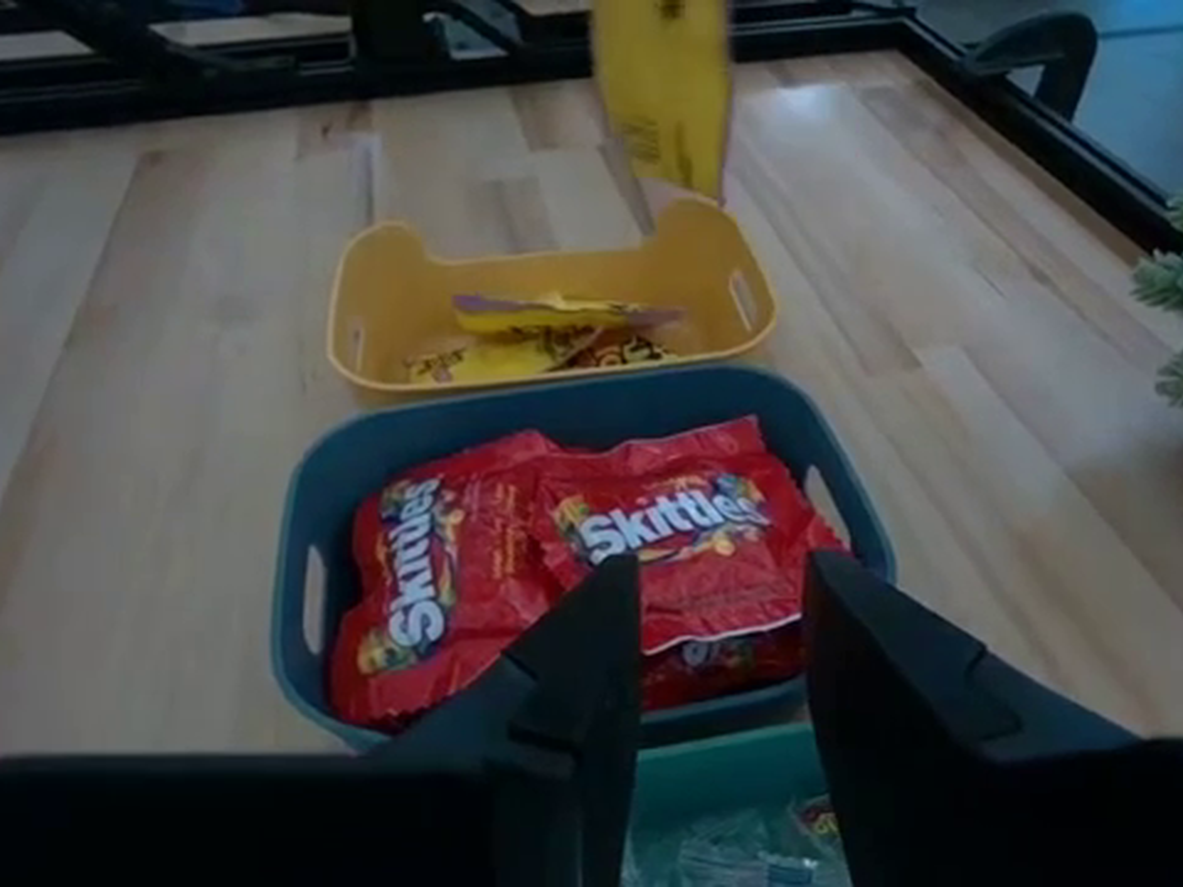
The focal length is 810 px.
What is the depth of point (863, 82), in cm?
55.4
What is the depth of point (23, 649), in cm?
25.4
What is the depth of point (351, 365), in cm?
29.5
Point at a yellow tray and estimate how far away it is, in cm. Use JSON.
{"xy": [693, 269], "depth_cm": 33.6}
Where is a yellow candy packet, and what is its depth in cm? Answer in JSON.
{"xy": [484, 316], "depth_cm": 33.9}
